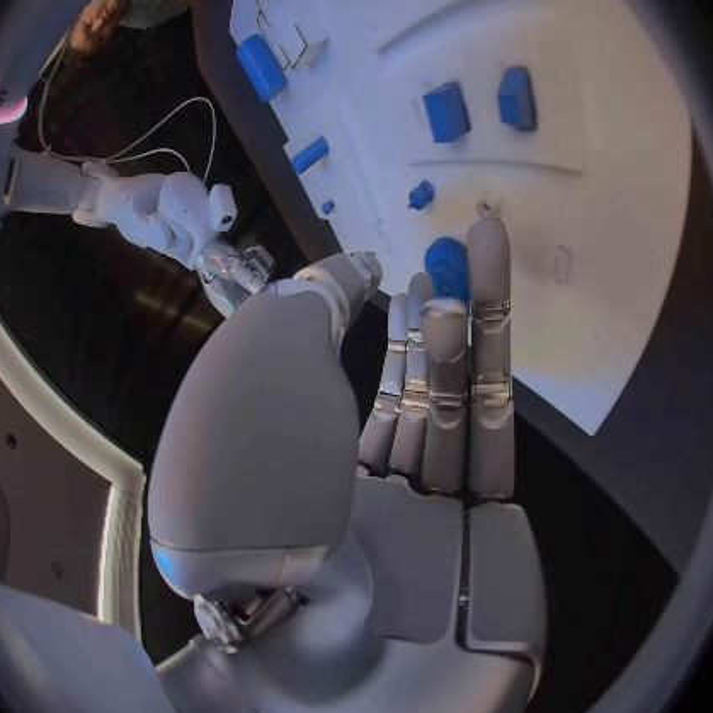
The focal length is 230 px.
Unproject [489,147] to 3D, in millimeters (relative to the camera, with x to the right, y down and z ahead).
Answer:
(68, -82, 86)

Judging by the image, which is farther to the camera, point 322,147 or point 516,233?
point 322,147

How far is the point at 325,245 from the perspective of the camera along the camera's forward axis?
1.489 feet

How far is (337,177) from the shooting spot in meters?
0.231

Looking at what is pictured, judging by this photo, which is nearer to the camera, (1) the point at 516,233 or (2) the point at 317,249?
(1) the point at 516,233

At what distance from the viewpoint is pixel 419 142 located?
0.119 metres

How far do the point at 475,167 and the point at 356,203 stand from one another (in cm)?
16.0

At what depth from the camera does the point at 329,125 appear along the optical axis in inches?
6.99

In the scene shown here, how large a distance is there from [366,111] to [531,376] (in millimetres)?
225

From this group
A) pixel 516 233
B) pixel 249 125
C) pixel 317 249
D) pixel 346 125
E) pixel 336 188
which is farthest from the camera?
pixel 317 249

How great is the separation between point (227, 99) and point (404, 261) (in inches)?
19.74

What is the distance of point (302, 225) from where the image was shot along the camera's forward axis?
0.496m

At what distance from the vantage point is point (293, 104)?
7.55 inches

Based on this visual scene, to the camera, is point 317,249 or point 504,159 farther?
point 317,249

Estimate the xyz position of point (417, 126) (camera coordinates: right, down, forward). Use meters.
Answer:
(0.040, -0.112, 0.112)

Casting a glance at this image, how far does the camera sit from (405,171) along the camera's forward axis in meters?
0.159

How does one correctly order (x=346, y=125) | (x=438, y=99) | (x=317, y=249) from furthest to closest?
(x=317, y=249)
(x=346, y=125)
(x=438, y=99)

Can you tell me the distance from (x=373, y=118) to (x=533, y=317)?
16.7cm

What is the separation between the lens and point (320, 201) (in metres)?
0.301

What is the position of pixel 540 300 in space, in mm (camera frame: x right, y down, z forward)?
(126, -29, 128)

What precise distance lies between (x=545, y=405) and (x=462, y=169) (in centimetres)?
19.9

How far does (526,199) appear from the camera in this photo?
0.095 m

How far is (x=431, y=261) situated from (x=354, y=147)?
11.0 centimetres
